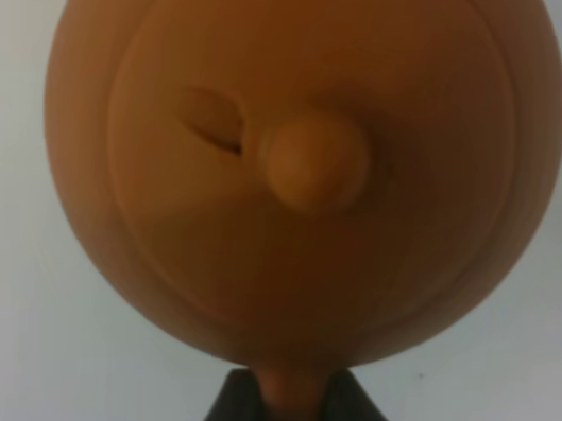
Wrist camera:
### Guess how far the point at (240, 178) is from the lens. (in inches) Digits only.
3.6

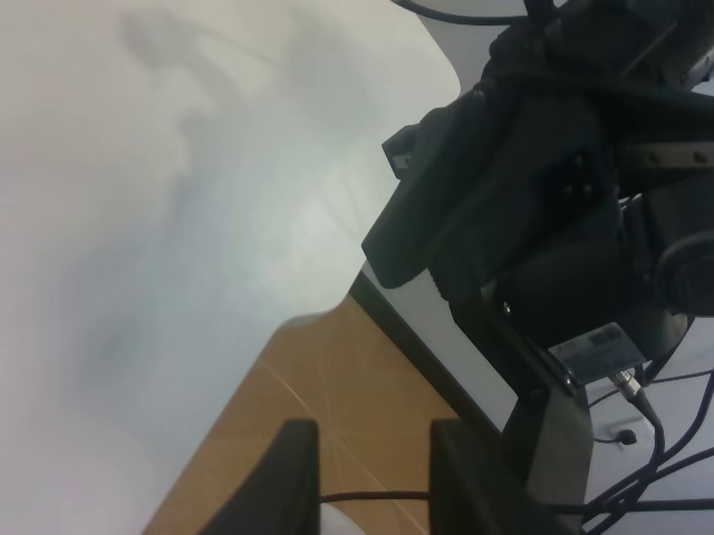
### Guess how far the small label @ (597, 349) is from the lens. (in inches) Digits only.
17.4

